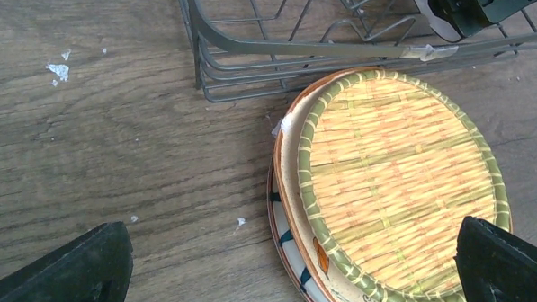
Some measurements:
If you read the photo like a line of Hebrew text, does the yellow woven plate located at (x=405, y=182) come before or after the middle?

Before.

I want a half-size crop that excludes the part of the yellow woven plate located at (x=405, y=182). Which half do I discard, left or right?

Right.

